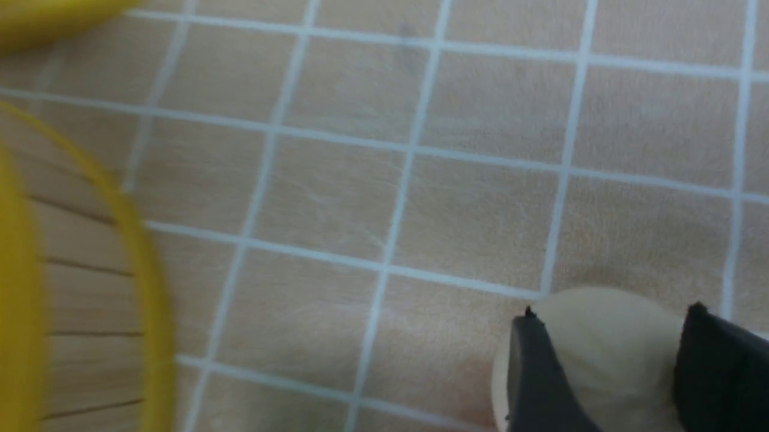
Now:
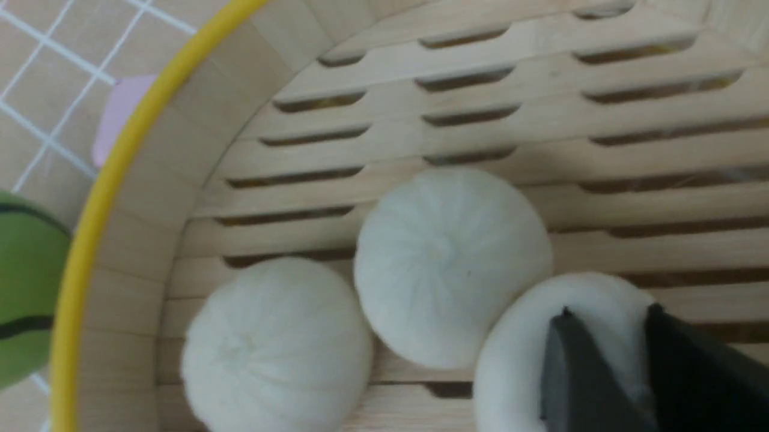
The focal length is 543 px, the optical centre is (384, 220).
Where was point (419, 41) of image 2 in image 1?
out of view
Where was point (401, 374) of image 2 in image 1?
out of view
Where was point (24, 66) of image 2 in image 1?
out of view
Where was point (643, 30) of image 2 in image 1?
out of view
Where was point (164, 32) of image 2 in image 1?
out of view
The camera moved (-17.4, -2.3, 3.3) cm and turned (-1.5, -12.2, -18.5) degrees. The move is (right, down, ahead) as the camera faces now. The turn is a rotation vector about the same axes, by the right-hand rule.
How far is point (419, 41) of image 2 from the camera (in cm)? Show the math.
Same point in image 1: out of view, so can't triangulate
Depth by eye: about 19.2 cm
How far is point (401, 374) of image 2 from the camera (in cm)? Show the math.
Same point in image 1: out of view, so can't triangulate
Depth by eye: about 15.3 cm
